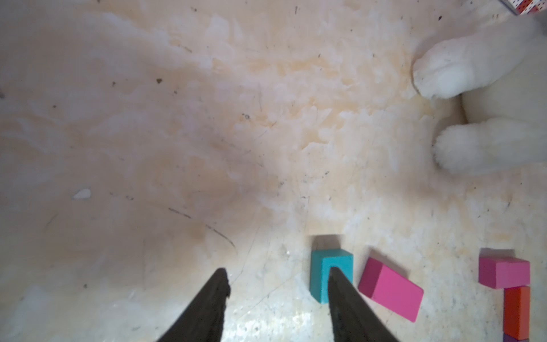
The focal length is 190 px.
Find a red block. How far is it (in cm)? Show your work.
Position in the image: (382, 284)
Endpoints: (382, 305), (400, 275)
Size in pixels = √((400 - 382)² + (305 - 275)²) = 35 px
Real size ≈ 2.8 cm
Depth = focal length × real size / size in pixels = 190 × 2.8 / 35 = 15.2 cm
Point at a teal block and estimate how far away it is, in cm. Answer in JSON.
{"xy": [327, 258], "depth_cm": 13.9}
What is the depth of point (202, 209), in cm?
12.1
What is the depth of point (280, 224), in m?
0.140
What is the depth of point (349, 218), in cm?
16.4
